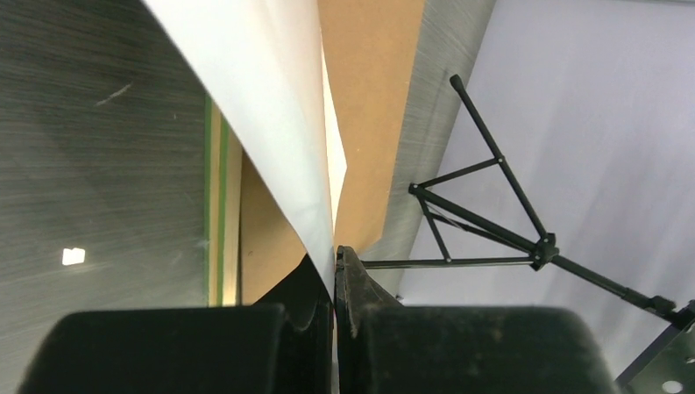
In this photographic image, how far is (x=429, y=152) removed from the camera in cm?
72.2

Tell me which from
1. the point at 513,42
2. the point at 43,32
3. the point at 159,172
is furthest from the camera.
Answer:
the point at 513,42

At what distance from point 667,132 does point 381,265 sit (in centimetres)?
55.5

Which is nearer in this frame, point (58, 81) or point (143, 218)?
point (58, 81)

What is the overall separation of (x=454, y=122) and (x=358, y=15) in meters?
0.46

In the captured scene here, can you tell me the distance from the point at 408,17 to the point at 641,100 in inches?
19.44

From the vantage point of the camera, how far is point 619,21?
679 mm

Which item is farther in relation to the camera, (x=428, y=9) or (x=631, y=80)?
(x=631, y=80)

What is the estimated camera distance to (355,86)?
426 mm

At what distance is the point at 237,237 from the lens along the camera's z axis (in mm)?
332

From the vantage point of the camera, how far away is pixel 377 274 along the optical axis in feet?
2.35

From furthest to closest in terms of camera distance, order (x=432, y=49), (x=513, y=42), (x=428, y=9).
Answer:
(x=513, y=42) → (x=432, y=49) → (x=428, y=9)

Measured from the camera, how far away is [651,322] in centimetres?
69.0

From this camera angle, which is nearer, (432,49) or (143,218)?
(143,218)

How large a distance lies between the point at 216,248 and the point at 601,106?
2.388ft

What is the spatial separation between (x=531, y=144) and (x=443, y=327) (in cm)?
82.7

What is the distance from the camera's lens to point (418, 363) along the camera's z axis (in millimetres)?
31

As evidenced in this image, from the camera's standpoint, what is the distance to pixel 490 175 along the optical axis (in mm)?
805

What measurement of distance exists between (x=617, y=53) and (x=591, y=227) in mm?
323

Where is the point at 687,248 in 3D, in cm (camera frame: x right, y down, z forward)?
(59.5, 9.0, 65.8)

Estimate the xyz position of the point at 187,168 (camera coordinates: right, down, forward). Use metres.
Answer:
(-0.118, -0.021, 0.278)

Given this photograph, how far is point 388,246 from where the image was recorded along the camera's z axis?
0.72 meters

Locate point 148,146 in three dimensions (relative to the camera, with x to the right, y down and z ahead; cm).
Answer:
(-13.1, -3.3, 24.7)
